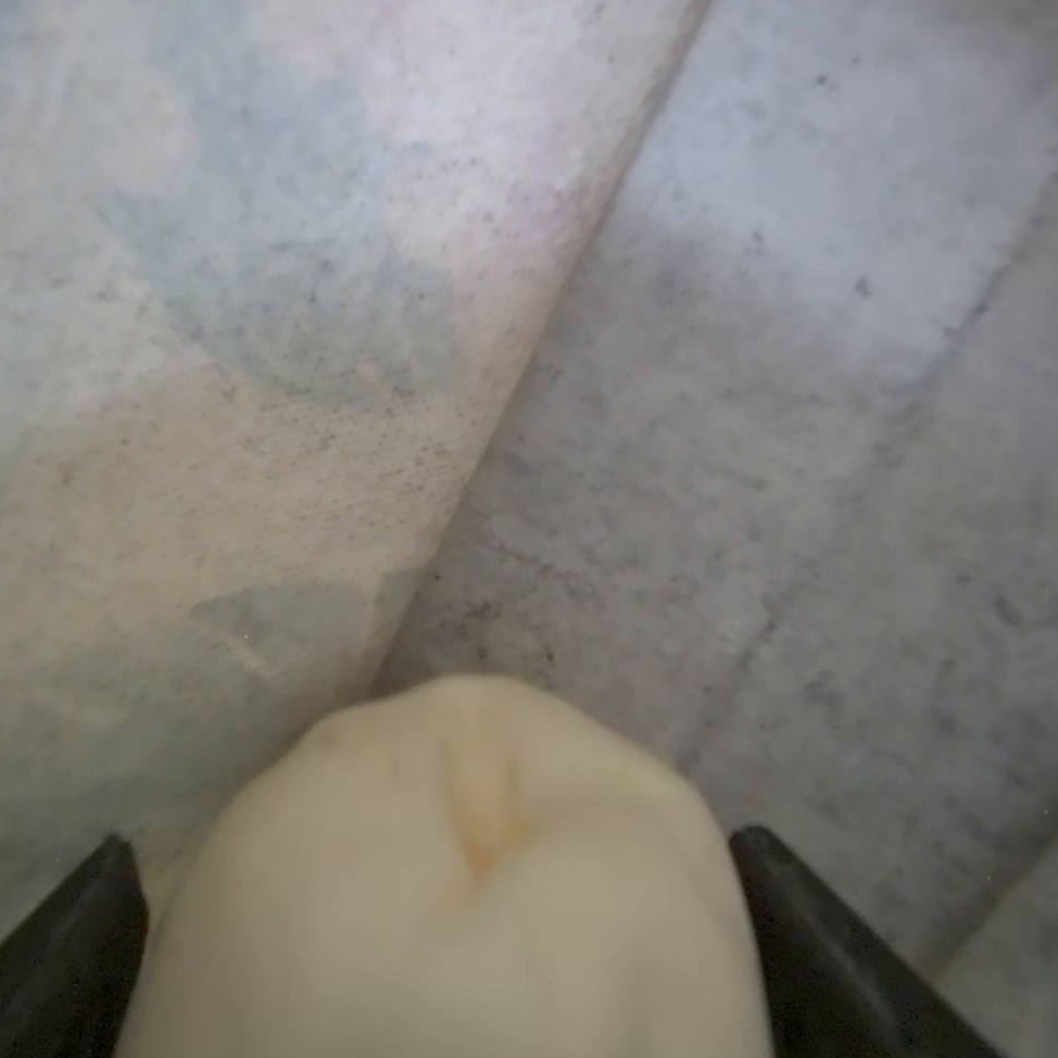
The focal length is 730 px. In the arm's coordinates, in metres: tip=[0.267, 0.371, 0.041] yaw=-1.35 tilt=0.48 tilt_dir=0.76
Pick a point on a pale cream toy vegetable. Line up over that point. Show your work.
Pale cream toy vegetable: at (479, 898)
Where the gripper would land: (465, 781)
Gap right in the picture ≈ 0.013 m
Gap up in the picture ≈ 0.015 m, ignoring height (the point only appears below the landing spot because of the viewpoint)
Picture right, in the arm's axes = (cos(yaw), sin(yaw)) = (cos(-1.35), sin(-1.35)) = (0.219, -0.976)
Picture up, in the arm's axes = (-sin(yaw), cos(yaw)) = (0.976, 0.219)
Move = gap right * picture right + gap up * picture up = 0.013 * (0.219, -0.976) + 0.015 * (0.976, 0.219) = (0.017, -0.009) m
Target = tip + move = (0.267, 0.371) + (0.017, -0.009) = (0.284, 0.362) m
Length of the move = sqrt(0.017^2 + (-0.009)^2) = 0.019 m
Lined up to begin with (within 0.02 m)? 0.019 < 0.02, so yes
